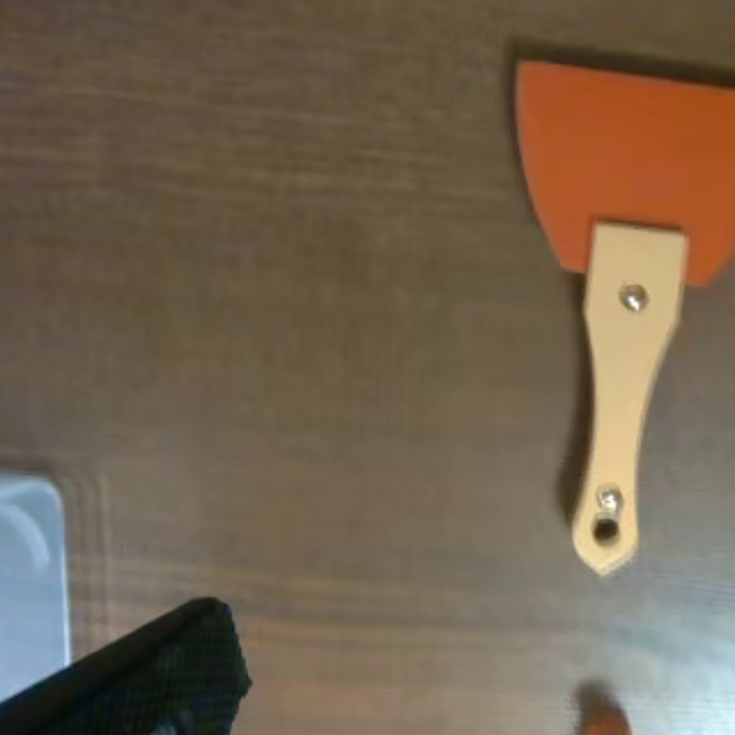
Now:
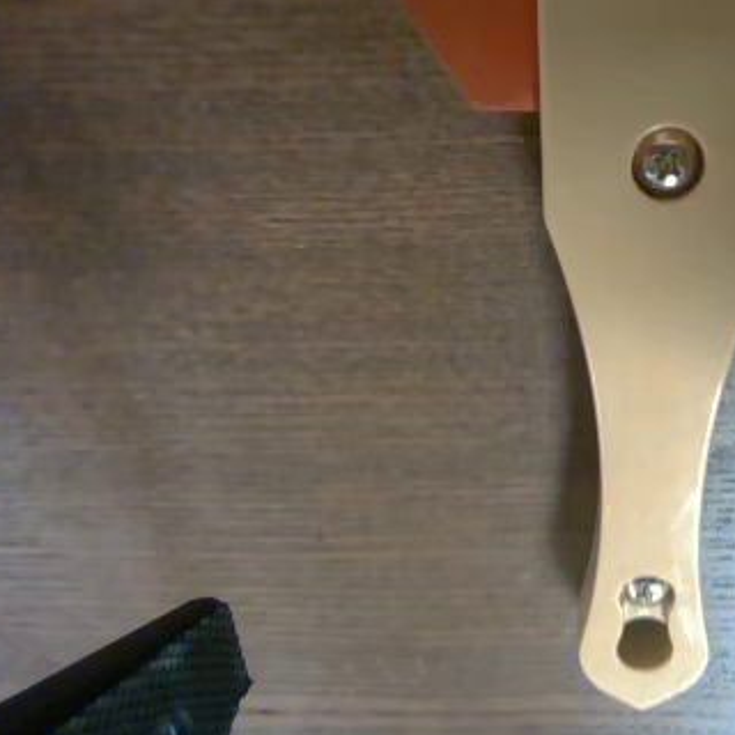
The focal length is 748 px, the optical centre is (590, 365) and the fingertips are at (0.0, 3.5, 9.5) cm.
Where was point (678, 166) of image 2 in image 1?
[639, 299]
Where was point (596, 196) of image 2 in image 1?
[608, 307]
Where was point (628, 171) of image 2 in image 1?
[620, 298]
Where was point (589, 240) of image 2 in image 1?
[604, 323]
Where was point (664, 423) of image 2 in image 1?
[626, 406]
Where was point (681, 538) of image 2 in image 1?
[629, 466]
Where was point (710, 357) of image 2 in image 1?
[646, 378]
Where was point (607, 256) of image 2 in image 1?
[611, 331]
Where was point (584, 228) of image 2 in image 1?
[603, 319]
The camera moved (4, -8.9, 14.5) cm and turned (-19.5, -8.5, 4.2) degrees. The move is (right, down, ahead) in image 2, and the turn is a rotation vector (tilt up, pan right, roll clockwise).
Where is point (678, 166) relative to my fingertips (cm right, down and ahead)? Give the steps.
Match in image 1: (639, 299)
Lens distortion: small
Corrected for the turn = (639, 299) rotated by (19.5, 8.5, -4.2) degrees = (748, 10)
Shift in y = 10 - 166 = -156 px
Pixels from centre = 10 - 365 = -355 px
Depth = (focal length * move down - pixels from centre * move ahead) / shift = (748 * (-8.9) - (-355) * 14.5) / (-156) = (-6657.2 - (-5147.5)) / (-156) = -1509.7 / (-156) = 9.7 cm
Right of the camera = (x - centre x) * depth / focal length = (678 - 590) * 9.7 / 748 = 1.1 cm
Down from the camera = (y - centre y) * depth / focal length = (166 - 365) * 9.7 / 748 = -2.6 cm
From the fingertips = (right, down, depth) - fingertips = (1.1, -2.6, 9.7) - (0.0, 3.5, 9.5) = (1.1, -6.1, 0.2) cm
Would closing now pinch that exact spot? no
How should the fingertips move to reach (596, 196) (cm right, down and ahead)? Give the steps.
Match in image 1: (608, 307)
Lens distortion: small
Corrected for the turn = (608, 307) rotated by (19.5, 8.5, -4.2) degrees = (713, 24)
Shift in y = 24 - 196 = -172 px
Pixels from centre = 24 - 365 = -341 px
Depth = (focal length * move down - pixels from centre * move ahead) / shift = (748 * (-8.9) - (-341) * 14.5) / (-172) = (-6657.2 - (-4944.5)) / (-172) = -1712.7 / (-172) = 10.0 cm
Right of the camera = (x - centre x) * depth / focal length = (596 - 590) * 10.0 / 748 = 0.1 cm
Down from the camera = (y - centre y) * depth / focal length = (196 - 365) * 10.0 / 748 = -2.3 cm
From the fingertips = (right, down, depth) - fingertips = (0.1, -2.3, 10.0) - (0.0, 3.5, 9.5) = (0.1, -5.8, 0.5) cm
Would closing now pinch that exact spot? no
